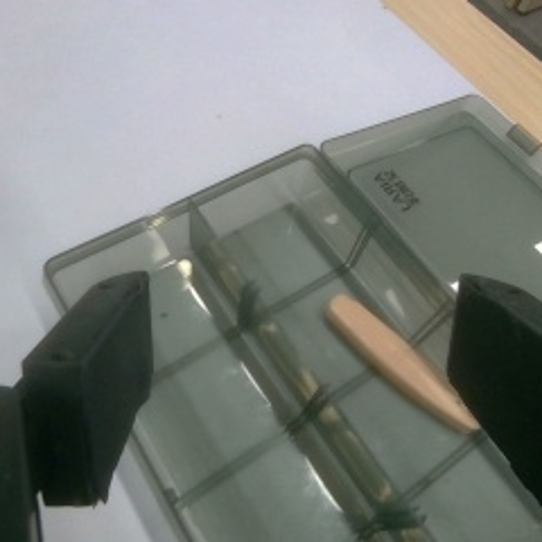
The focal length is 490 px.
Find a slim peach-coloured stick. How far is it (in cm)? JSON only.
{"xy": [407, 371], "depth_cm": 21.2}
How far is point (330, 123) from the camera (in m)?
0.294
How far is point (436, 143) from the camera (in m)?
0.269
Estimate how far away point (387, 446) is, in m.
0.203
